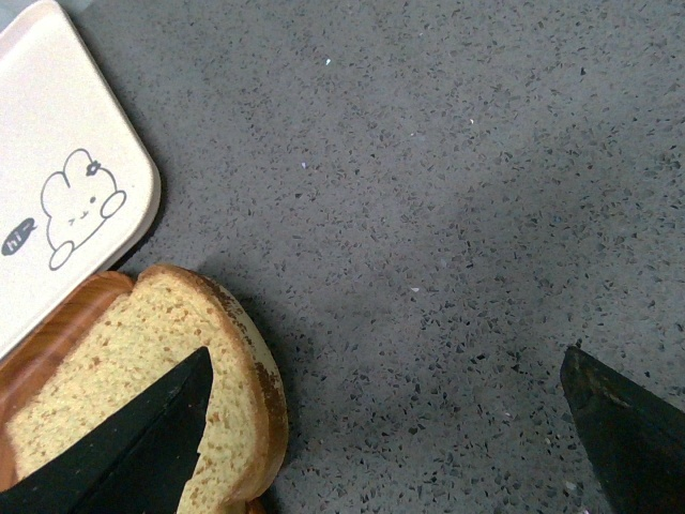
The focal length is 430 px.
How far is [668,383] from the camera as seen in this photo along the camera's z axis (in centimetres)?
13.5

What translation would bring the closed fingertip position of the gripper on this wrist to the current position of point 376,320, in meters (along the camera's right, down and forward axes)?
(0.006, 0.002, 0.076)

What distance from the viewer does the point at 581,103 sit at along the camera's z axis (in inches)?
6.68

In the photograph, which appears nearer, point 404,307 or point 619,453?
point 619,453

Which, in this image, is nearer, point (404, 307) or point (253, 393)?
point (253, 393)

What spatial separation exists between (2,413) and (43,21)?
300mm

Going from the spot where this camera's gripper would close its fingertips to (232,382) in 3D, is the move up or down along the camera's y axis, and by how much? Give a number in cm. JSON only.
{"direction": "down", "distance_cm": 2.1}

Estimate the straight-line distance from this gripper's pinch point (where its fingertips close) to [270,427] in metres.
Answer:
0.065

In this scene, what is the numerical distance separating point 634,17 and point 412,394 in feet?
0.576

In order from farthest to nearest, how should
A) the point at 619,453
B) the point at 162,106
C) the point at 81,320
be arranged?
the point at 162,106
the point at 81,320
the point at 619,453

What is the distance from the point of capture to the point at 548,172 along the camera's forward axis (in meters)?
0.167

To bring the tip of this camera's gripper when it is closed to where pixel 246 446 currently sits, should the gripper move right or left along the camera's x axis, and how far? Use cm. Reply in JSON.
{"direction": "left", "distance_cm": 4.1}

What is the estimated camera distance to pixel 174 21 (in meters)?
0.289

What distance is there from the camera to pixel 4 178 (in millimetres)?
306

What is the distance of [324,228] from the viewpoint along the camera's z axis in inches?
7.79

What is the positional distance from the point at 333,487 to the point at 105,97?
0.282 m

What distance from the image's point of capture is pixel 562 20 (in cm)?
18.3

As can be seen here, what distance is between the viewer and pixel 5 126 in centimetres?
32.5

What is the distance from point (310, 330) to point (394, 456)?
0.200 feet

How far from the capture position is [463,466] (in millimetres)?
150

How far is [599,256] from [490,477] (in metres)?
0.087

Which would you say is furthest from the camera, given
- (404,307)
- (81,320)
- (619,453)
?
(81,320)

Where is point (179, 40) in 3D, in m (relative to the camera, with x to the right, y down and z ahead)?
(-0.109, -0.147, 0.281)

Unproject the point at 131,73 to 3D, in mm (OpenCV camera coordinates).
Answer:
(-146, -130, 290)

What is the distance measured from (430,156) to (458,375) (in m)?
0.094

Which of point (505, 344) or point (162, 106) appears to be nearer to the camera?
point (505, 344)

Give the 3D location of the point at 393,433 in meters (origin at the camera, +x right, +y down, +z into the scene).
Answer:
(0.019, 0.065, 0.162)
